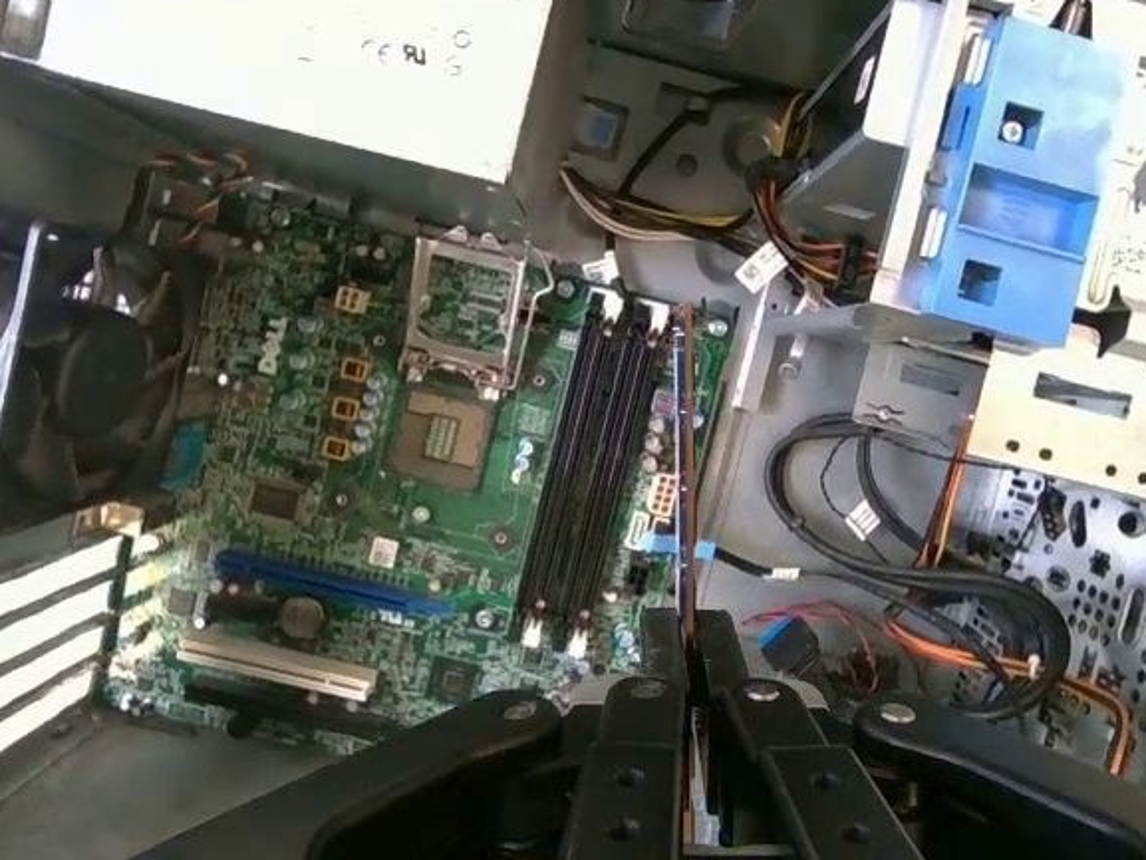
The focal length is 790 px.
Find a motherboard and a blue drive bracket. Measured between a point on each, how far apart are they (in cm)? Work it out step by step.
Motherboard: at (422, 481), depth ~ 36.1 cm
Blue drive bracket: at (1025, 140), depth ~ 21.2 cm
Difference across the image ~ 23.2 cm
Depth difference = 36.1 - 21.2 = 14.9 cm
Straight-line distance = sqrt(difference across the image**2 + depth difference**2) = sqrt(23.2**2 + 14.9**2) = 27.6 cm
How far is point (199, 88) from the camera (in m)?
0.21
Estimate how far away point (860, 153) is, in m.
0.23
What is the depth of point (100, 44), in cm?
20.9
